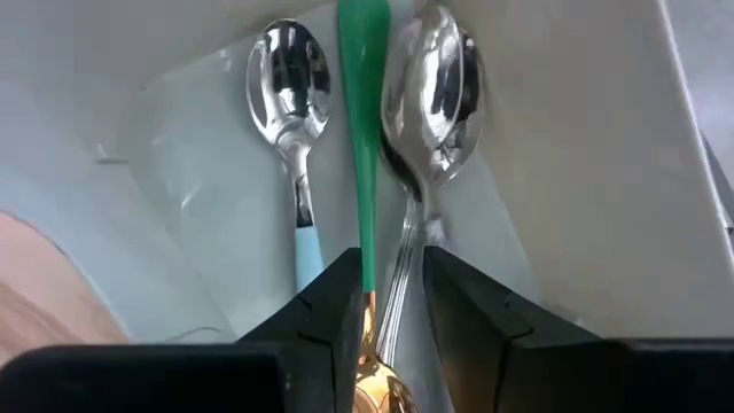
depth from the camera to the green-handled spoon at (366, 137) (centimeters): 14.3
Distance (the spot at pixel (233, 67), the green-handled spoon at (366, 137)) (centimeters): 5.4
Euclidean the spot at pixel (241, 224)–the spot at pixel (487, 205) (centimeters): 10.5
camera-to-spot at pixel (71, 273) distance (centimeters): 12.5
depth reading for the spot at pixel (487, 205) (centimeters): 16.7
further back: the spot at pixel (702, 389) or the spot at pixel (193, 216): spot at pixel (193, 216)
